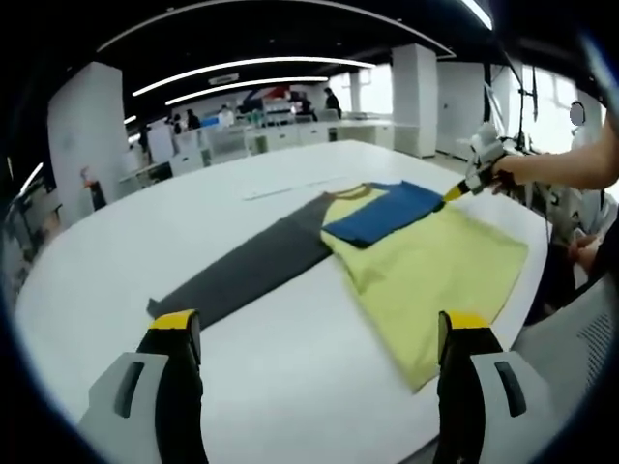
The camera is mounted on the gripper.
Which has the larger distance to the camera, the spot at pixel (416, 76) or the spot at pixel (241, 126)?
The spot at pixel (416, 76) is the more distant one.
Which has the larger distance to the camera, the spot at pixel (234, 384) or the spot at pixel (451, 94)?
The spot at pixel (451, 94) is the more distant one.
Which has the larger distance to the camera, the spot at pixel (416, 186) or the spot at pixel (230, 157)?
The spot at pixel (230, 157) is the more distant one.
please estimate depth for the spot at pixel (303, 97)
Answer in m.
Estimated at 4.53 metres.
